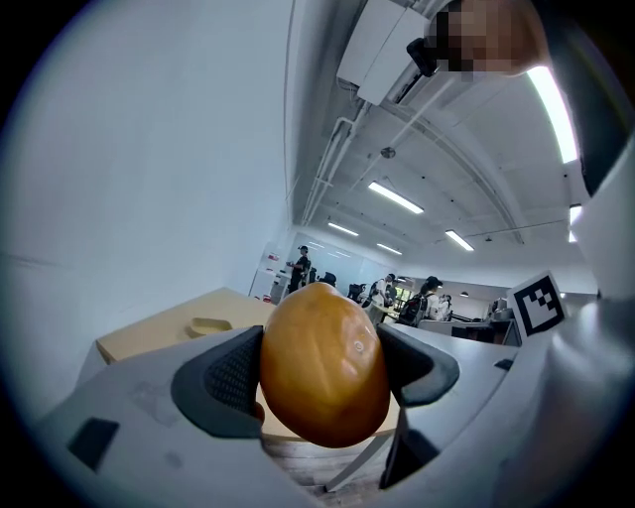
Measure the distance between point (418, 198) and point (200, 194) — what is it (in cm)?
404.1

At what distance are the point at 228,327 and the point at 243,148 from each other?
2.751 feet

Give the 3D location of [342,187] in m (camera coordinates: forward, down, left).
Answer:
(3.965, -1.876, -0.667)

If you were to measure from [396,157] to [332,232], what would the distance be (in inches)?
123.48

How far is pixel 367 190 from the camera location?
365.0cm

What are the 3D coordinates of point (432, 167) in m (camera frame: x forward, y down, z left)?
(2.069, -1.545, -2.012)

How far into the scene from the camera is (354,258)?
17.033 feet

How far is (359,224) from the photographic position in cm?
514.0

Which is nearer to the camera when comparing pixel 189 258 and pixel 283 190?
pixel 189 258

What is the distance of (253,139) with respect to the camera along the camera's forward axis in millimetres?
650

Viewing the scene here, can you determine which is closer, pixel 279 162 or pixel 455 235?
pixel 279 162

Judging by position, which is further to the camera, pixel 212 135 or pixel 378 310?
pixel 378 310

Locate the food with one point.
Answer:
(324, 362)

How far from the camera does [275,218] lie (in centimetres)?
211.2

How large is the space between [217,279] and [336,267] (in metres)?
4.381

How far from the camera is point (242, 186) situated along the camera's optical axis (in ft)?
2.591

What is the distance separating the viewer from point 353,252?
16.802ft

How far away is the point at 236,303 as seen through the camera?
870mm
